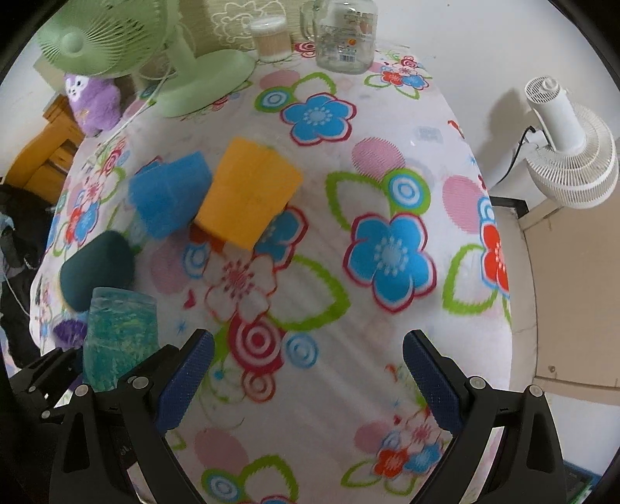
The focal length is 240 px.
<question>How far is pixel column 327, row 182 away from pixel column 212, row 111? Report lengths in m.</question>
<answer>0.197 metres</answer>
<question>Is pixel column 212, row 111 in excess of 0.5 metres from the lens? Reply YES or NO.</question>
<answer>NO</answer>
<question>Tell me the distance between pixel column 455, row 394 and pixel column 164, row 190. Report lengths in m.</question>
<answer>0.222 metres</answer>
